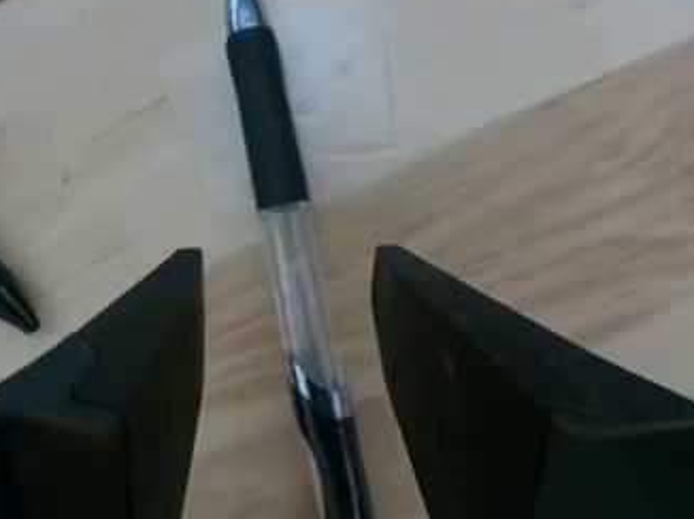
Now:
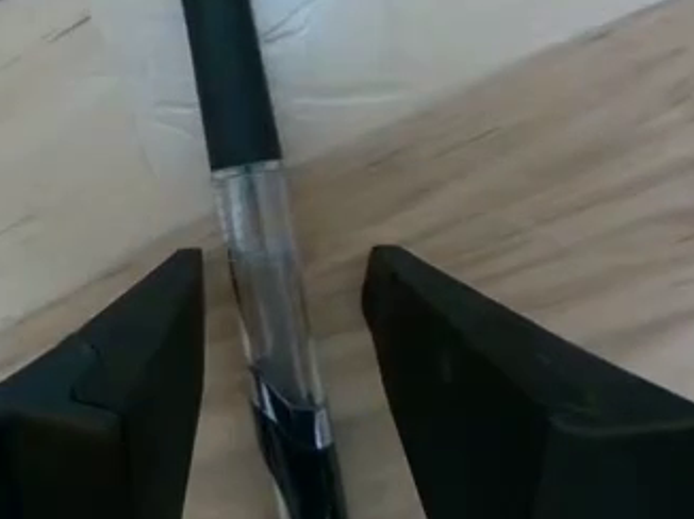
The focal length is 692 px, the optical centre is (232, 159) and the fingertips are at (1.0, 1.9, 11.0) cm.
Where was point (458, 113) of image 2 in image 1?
[446, 164]
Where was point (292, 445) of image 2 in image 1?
[321, 416]
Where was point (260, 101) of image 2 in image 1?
[293, 153]
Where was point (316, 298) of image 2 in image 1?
[338, 306]
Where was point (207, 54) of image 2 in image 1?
[254, 124]
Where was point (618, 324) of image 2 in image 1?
[576, 327]
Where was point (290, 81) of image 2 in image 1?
[316, 144]
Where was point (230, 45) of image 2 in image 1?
[269, 112]
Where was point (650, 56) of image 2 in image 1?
[590, 118]
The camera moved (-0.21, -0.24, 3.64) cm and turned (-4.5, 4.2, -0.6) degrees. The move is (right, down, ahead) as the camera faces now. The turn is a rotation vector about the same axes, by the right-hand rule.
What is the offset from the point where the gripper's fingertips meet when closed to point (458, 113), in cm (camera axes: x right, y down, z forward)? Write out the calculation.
Same point in image 1: (446, 164)
Lens distortion: small
Without the rotation = (446, 164) rotated by (4.5, -4.2, 0.6) degrees = (392, 112)
Shift in x = 392 - 458 = -66 px
Pixels from centre = 392 - 232 = 160 px
Depth = (focal length * move right - pixels from centre * move ahead) / shift = (692 * (-0.21) - 160 * 3.64) / (-66) = (-145.32 - 582.4) / (-66) = -727.72 / (-66) = 11.0 cm
Right of the camera = (x - centre x) * depth / focal length = (458 - 232) * 11.0 / 692 = 3.6 cm
Down from the camera = (y - centre y) * depth / focal length = (113 - 159) * 11.0 / 692 = -0.7 cm
From the fingertips = (right, down, depth) - fingertips = (3.6, -0.7, 11.0) - (1.0, 1.9, 11.0) = (2.6, -2.6, 0.0) cm
Between the fingers? no
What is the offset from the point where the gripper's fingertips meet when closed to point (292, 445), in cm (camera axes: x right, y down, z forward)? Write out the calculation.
Same point in image 1: (321, 416)
Lens distortion: small
Without the rotation = (321, 416) rotated by (4.5, -4.2, 0.6) degrees = (266, 355)
Shift in y = 355 - 445 = -90 px
Pixels from centre = 355 - 159 = 196 px
Depth = (focal length * move down - pixels from centre * move ahead) / shift = (692 * (-0.24) - 196 * 3.64) / (-90) = (-166.08 - 713.44) / (-90) = -879.52 / (-90) = 9.8 cm
Right of the camera = (x - centre x) * depth / focal length = (292 - 232) * 9.8 / 692 = 0.8 cm
Down from the camera = (y - centre y) * depth / focal length = (445 - 159) * 9.8 / 692 = 4.1 cm
From the fingertips = (right, down, depth) - fingertips = (0.8, 4.1, 9.8) - (1.0, 1.9, 11.0) = (-0.2, 2.2, -1.2) cm
Between the fingers? maybe
